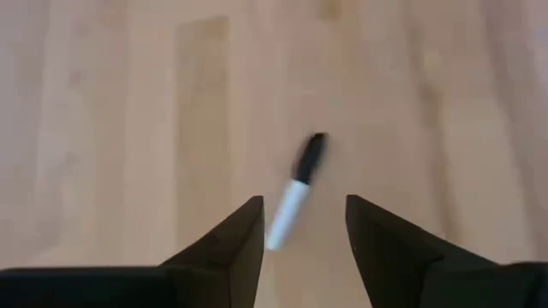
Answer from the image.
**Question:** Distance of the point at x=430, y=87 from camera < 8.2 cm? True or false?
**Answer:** False

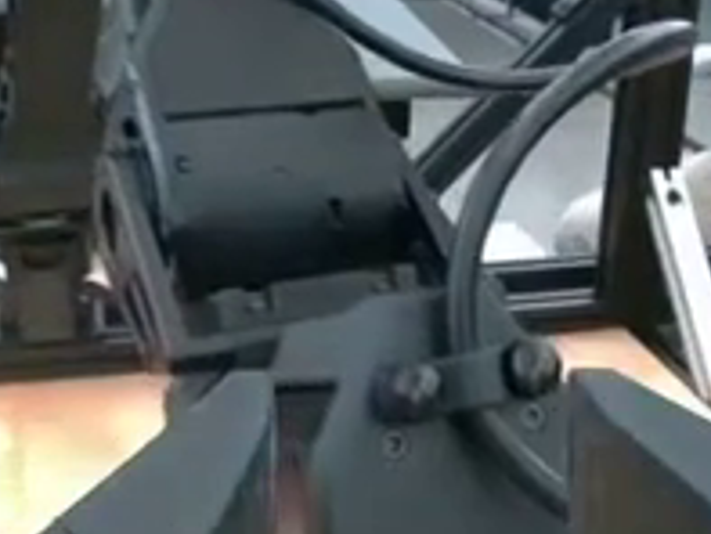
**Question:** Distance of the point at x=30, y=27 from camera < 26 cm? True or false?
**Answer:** False

